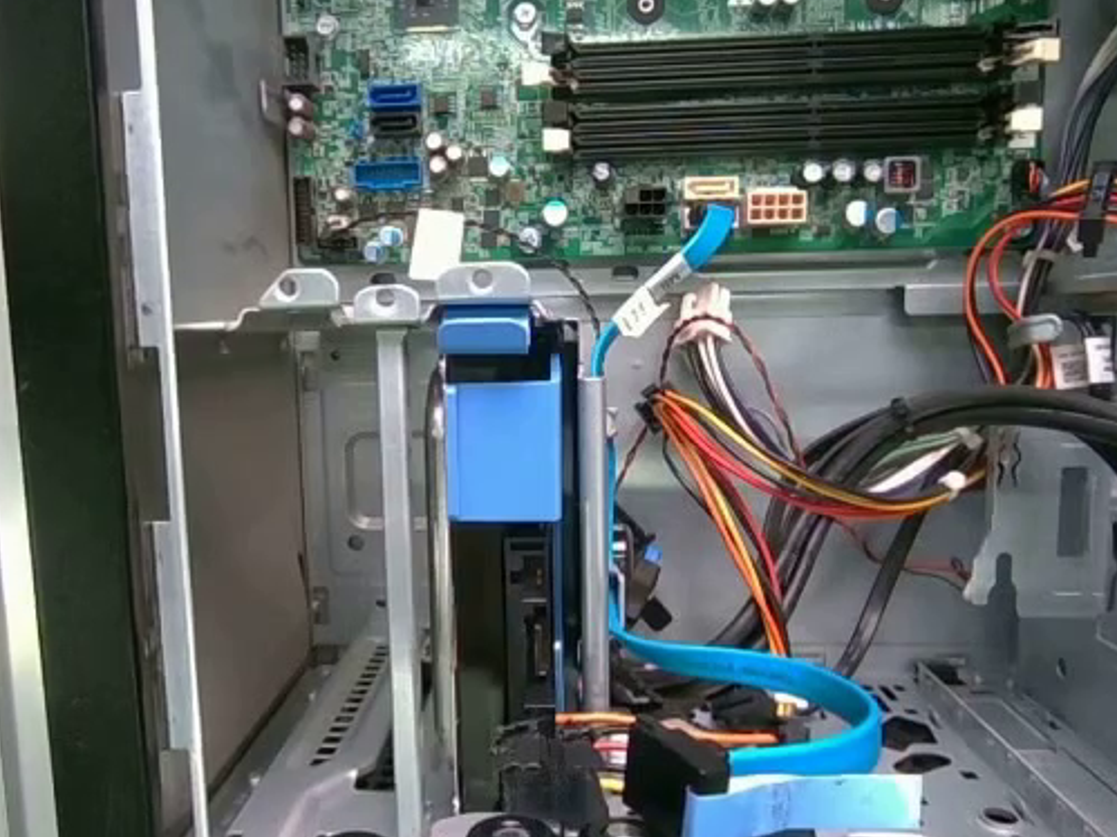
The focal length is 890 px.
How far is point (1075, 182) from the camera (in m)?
0.272
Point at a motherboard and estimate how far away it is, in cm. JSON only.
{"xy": [569, 68], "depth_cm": 28.2}
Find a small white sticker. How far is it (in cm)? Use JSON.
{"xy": [435, 251], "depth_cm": 24.7}
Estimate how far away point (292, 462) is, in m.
0.316
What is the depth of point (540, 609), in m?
0.175
